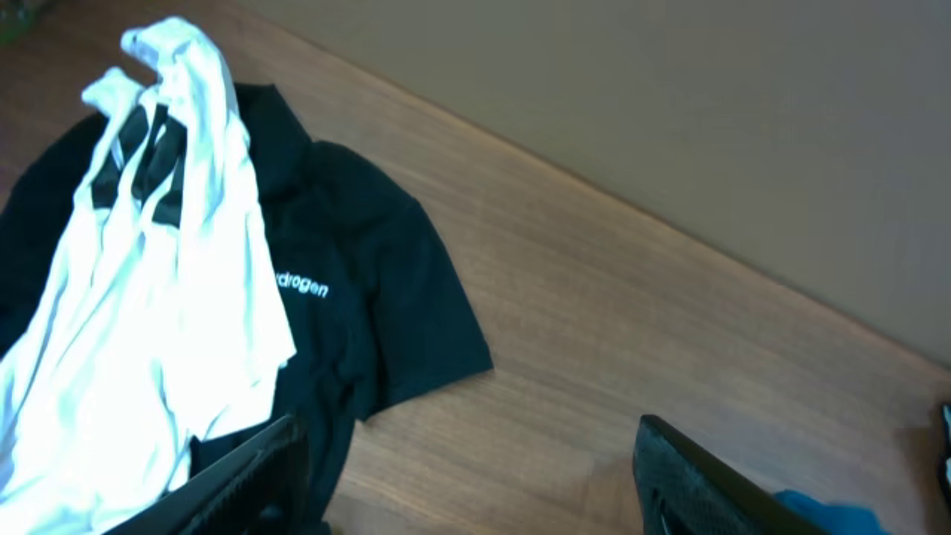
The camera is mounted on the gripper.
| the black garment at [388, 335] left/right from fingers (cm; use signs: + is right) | -7.6 |
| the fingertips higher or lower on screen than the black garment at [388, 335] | lower |
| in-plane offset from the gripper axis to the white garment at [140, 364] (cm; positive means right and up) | -23.6, -13.7 |
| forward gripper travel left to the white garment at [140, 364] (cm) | 20.0 |
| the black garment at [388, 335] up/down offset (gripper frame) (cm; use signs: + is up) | -16.3 |
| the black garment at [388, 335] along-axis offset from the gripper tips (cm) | 27.8 |
